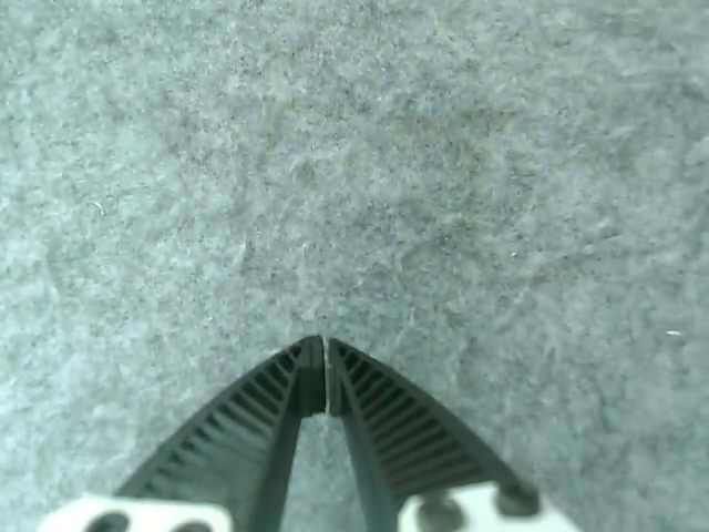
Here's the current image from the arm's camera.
* **depth at the spot at (110, 284):** 15.5 cm
* **the spot at (173, 345) range from camera:** 15.1 cm
* **true distance the spot at (331, 136) to the spot at (687, 144):** 12.8 cm
* **measured distance the spot at (630, 96) to the spot at (173, 345):** 18.1 cm
* **which farther the spot at (630, 96) or the spot at (284, 335):** the spot at (630, 96)
* **range the spot at (110, 284) to the spot at (676, 223):** 18.7 cm
* **lens-to-spot at (676, 223) distance:** 17.1 cm
